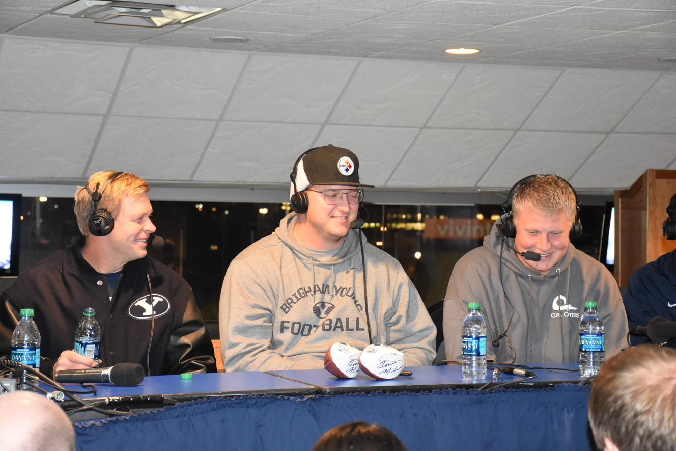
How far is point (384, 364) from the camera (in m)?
3.831
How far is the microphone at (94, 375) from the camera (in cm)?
369.0
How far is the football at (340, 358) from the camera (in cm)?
392.5
